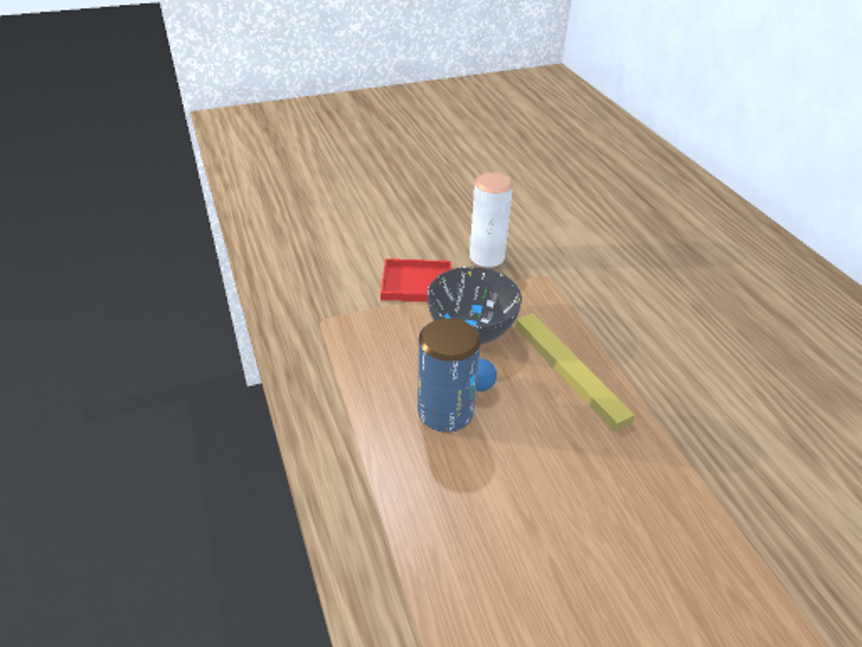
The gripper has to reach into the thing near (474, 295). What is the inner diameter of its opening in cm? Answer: approximately 11.7 cm
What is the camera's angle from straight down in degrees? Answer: approximately 48°
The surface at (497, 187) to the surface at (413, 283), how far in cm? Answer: approximately 18.0 cm
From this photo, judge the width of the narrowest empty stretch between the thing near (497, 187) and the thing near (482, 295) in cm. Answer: approximately 8.0 cm
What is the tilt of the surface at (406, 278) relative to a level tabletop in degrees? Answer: approximately 0°
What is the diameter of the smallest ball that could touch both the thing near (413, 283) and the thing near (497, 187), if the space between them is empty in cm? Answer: approximately 3.4 cm
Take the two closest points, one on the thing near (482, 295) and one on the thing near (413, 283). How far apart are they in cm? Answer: approximately 1.9 cm
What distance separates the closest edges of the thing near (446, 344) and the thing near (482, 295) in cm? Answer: approximately 5.4 cm
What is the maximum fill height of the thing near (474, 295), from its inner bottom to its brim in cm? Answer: approximately 5.6 cm
